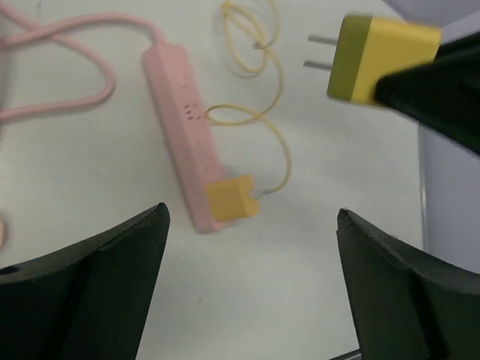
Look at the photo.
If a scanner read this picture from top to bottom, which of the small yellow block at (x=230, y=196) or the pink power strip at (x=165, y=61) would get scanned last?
The small yellow block

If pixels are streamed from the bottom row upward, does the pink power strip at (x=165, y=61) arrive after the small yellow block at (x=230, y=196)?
Yes

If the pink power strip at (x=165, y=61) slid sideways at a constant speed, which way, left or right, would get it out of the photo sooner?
Left

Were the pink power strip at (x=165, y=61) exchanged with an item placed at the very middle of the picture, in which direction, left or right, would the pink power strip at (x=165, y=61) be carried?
Right

